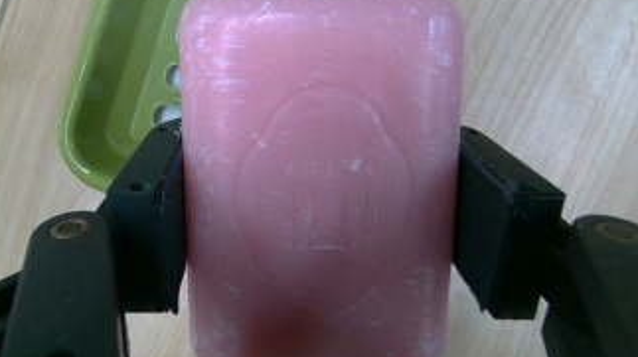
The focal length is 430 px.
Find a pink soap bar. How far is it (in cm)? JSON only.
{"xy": [322, 68], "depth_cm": 6.7}
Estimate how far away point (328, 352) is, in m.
0.08
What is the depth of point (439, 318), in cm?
7.9
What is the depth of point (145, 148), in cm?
8.1
